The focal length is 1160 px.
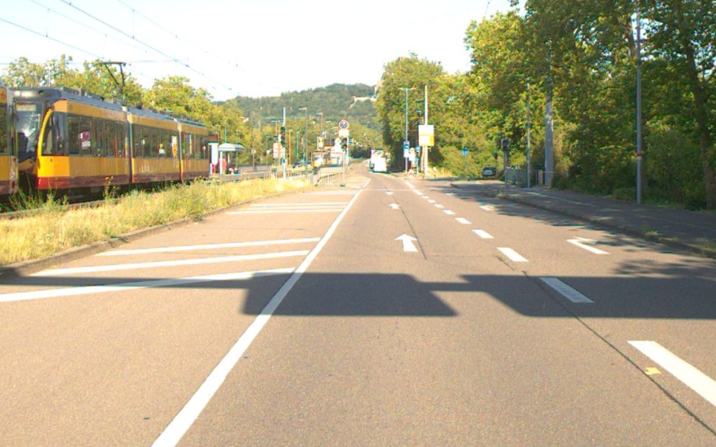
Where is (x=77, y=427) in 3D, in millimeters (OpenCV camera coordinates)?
(-1571, 1087, 6710)

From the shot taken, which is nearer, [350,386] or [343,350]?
[350,386]

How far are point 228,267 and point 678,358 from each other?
9.03 metres

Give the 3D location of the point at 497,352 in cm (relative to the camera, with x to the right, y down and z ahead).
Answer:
(116, 102, 969)

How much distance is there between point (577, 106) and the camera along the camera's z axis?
5563 centimetres

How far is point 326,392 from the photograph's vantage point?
25.5ft

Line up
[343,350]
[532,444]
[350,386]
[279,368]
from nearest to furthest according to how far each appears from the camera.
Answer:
1. [532,444]
2. [350,386]
3. [279,368]
4. [343,350]

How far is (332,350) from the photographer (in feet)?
31.7

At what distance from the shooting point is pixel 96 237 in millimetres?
19684

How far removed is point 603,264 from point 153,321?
958 cm

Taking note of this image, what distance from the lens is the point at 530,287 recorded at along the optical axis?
1493 centimetres

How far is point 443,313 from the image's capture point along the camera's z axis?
12005 mm

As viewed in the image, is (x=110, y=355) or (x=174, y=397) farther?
(x=110, y=355)

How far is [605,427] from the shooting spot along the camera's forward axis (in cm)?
682

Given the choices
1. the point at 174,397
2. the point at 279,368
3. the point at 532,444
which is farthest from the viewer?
the point at 279,368

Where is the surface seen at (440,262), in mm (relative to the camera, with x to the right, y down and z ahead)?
(1333, 605, 18710)

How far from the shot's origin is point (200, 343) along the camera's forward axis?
9.87 m

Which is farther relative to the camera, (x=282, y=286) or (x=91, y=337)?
(x=282, y=286)

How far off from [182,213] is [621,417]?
71.9 ft

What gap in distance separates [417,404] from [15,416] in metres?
2.42

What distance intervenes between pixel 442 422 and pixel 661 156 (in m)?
36.7

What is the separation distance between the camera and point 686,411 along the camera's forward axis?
7.27 meters

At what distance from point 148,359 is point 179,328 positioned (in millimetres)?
1731
